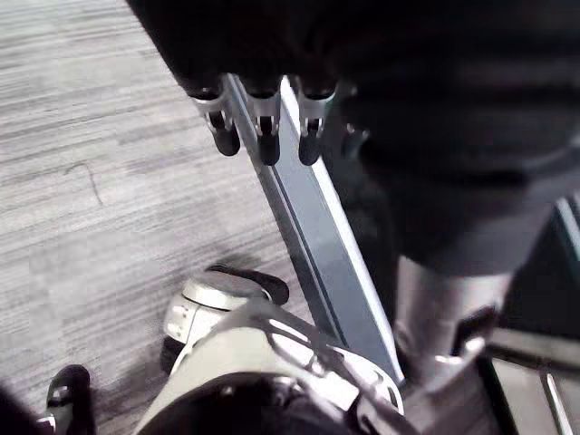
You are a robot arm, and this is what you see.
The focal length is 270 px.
### distance from camera to the point at (545, 61), in centimetres? Return JSON.
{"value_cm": 4.6}

### distance from camera to the point at (400, 230), in centimetres? Return JSON.
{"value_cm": 8.1}

### distance from camera to the point at (55, 300), in centimetres? Return JSON.
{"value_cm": 50.3}

### distance from camera to the point at (110, 264), in centimetres? Return JSON.
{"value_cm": 53.9}

### distance from camera to the point at (406, 313), in centimetres? Return JSON.
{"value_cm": 9.7}

### distance from camera to the point at (438, 176), in centimetres? Return JSON.
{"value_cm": 6.4}

### What distance is there between the point at (306, 355) and the point at (110, 264), in centimetres? Return JSON.
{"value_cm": 52.0}

